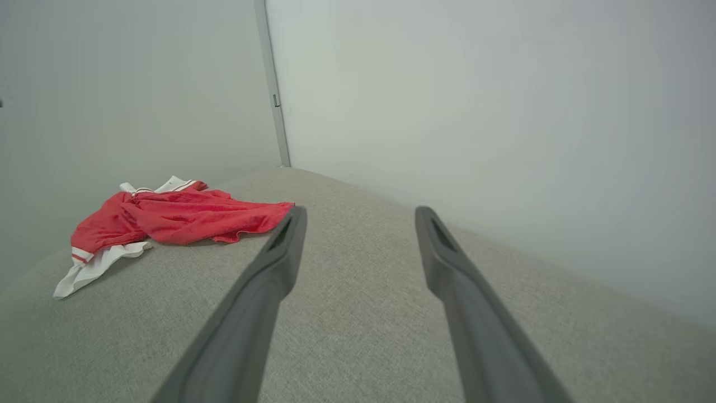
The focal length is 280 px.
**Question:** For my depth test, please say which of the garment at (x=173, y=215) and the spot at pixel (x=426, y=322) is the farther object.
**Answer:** the garment at (x=173, y=215)

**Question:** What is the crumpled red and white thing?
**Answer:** A piece of clothing

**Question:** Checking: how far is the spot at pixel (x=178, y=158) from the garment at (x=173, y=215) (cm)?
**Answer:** ~37.8 centimeters

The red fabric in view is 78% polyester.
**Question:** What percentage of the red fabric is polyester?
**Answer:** The red fabric is 78% polyester.

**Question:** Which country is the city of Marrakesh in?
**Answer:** Marrakesh is in Morocco.

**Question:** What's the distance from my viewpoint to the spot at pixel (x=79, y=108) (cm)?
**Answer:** ~51.2 centimeters

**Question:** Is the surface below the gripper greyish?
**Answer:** Yes, the surface below the gripper is greyish.

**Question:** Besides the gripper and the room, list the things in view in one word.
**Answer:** Clothing

